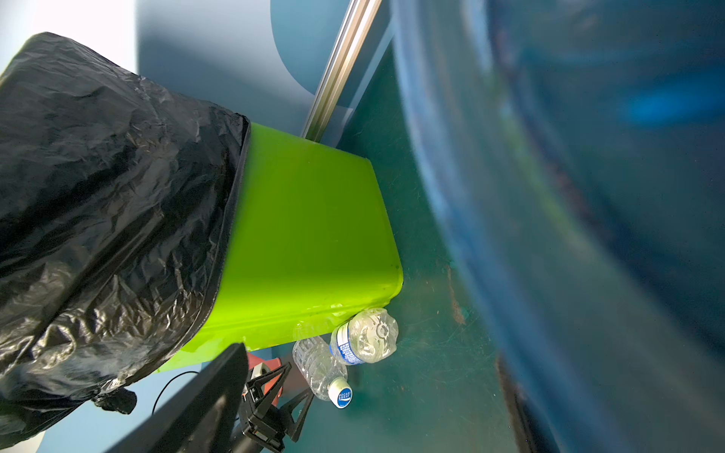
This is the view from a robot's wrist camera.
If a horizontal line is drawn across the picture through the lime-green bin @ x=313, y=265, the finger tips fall below it.
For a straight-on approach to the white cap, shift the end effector 3.5cm left and 30.9cm down.
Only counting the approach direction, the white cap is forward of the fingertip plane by 16.3cm.
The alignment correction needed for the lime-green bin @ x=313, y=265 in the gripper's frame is 5.1cm left and 8.4cm down.
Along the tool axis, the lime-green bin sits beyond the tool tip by 15.5cm.
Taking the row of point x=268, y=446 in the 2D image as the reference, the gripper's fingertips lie above it.
